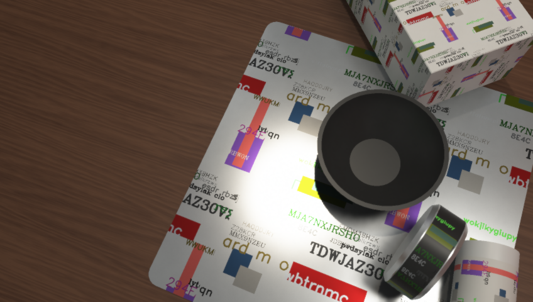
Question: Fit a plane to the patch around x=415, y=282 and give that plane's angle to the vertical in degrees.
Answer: 35

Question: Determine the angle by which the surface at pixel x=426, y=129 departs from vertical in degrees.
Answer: 35

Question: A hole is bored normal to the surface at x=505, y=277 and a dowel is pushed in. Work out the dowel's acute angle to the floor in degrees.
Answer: 72

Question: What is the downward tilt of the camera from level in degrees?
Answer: 68

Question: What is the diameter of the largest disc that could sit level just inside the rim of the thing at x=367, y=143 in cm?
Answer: 11.9

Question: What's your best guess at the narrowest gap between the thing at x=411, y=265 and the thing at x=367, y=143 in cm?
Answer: 0.8

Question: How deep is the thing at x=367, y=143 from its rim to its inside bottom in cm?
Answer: 4.1

